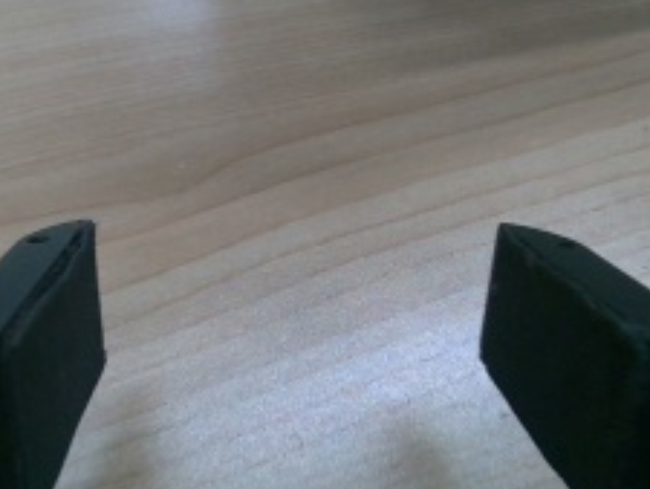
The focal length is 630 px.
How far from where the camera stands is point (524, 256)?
0.096 m

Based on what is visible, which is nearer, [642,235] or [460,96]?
[642,235]

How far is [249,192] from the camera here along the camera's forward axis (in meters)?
0.151

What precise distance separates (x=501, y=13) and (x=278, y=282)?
116 mm

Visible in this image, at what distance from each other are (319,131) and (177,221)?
45mm

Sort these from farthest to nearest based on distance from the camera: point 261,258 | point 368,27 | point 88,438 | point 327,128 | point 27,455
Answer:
point 368,27
point 327,128
point 261,258
point 88,438
point 27,455

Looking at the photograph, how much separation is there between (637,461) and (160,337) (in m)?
0.088

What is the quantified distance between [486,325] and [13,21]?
15.7 cm

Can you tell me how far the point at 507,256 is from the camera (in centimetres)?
10.1

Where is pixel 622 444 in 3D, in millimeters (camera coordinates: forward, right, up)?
(76, 34, -23)

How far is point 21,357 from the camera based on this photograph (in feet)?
0.225

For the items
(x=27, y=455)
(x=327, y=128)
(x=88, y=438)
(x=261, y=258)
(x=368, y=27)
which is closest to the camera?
(x=27, y=455)

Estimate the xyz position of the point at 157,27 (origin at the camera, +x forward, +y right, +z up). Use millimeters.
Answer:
(180, -49, 63)

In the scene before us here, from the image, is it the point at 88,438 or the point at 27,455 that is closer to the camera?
the point at 27,455

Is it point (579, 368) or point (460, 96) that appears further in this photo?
point (460, 96)

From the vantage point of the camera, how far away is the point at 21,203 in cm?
14.2

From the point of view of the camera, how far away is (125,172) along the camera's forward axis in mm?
150

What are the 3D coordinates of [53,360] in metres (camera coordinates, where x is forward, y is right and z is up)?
(0.079, -0.036, -0.015)

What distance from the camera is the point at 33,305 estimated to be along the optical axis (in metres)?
0.075

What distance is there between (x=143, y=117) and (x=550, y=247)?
108 mm

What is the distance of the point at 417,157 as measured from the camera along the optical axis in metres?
0.162

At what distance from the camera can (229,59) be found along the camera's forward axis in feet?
0.577

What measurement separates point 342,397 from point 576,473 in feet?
0.166
